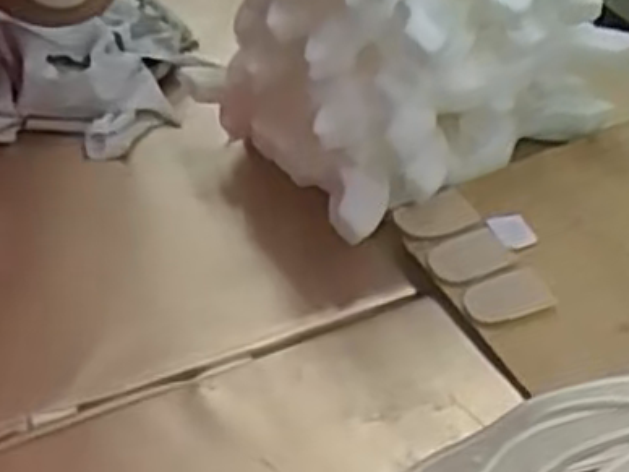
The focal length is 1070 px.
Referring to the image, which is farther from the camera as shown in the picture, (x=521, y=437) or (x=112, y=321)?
(x=112, y=321)

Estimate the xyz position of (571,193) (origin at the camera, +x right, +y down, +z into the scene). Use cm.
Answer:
(15.4, -2.5, 62.8)

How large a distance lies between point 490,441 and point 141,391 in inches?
6.99

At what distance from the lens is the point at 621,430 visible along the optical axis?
1.582 feet

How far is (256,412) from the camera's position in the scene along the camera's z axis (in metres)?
0.533

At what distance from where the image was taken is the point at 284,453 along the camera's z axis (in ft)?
1.682

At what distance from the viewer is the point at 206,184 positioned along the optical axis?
2.290 ft

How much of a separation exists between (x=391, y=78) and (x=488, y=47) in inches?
2.81

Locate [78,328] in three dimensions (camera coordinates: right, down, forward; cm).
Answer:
(-12.4, 4.8, 59.9)

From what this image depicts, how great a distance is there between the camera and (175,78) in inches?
29.47

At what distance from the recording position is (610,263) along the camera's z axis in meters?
0.581

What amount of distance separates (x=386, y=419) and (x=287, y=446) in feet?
0.160

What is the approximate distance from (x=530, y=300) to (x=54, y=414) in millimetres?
246

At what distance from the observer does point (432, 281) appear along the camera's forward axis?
1.942ft

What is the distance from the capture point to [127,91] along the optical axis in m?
0.741

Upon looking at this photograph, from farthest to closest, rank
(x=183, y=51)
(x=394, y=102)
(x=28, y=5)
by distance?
(x=183, y=51)
(x=28, y=5)
(x=394, y=102)

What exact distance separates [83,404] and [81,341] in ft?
0.166

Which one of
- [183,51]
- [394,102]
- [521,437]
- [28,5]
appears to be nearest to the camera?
[521,437]

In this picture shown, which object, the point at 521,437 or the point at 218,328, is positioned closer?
the point at 521,437

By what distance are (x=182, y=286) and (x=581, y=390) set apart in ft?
0.757

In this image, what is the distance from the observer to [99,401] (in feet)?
1.813

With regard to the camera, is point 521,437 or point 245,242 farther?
point 245,242

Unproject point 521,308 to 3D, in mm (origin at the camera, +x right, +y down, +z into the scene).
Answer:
(110, 39, 562)
